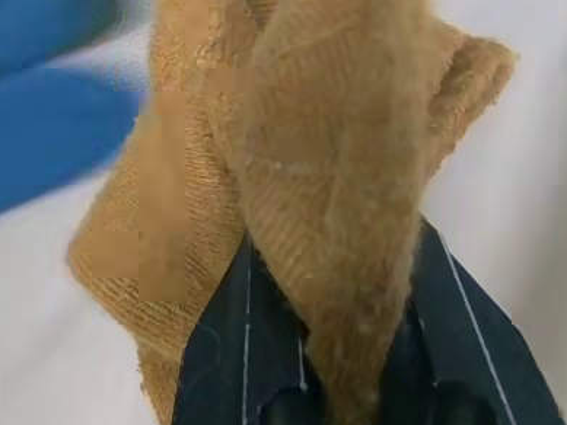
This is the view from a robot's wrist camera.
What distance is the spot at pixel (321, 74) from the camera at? 0.064 metres
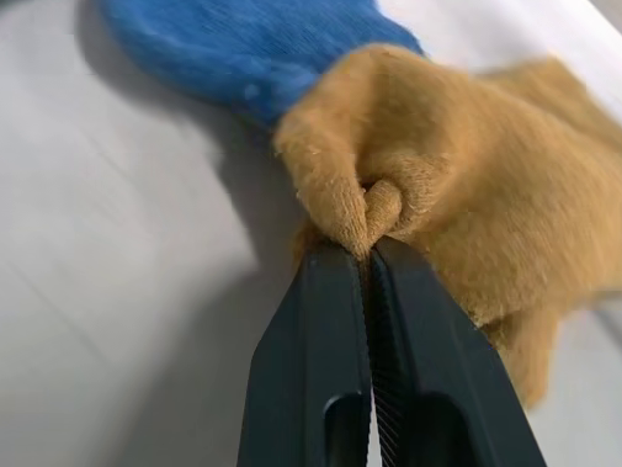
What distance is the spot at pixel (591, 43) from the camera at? 0.274 metres
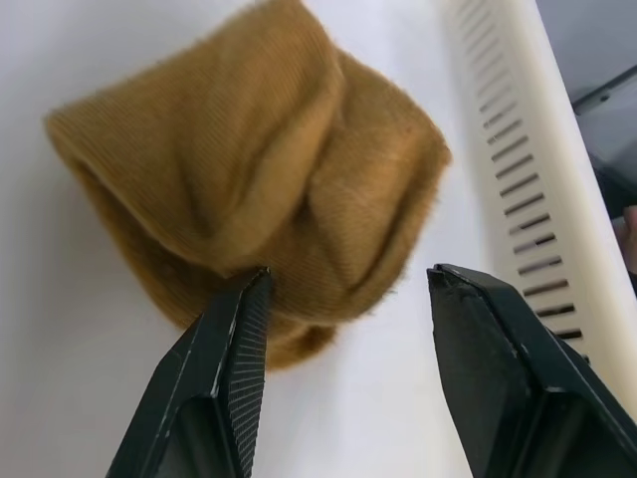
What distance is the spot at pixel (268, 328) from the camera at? 0.099 metres
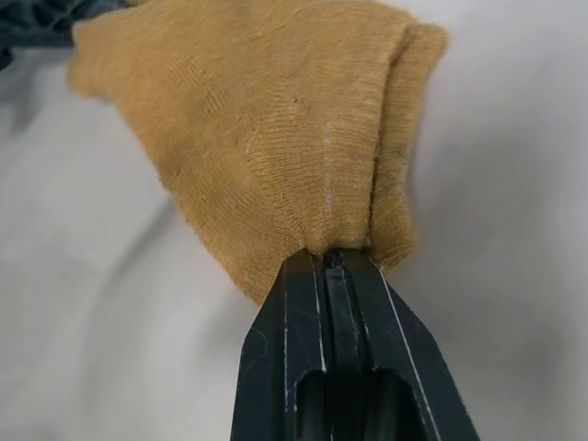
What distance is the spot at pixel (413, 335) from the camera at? 0.063 metres
